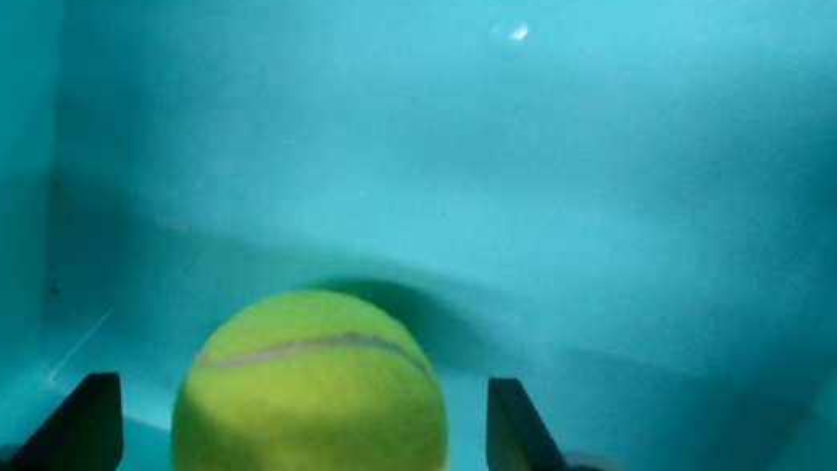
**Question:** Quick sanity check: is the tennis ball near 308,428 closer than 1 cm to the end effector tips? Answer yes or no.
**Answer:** No

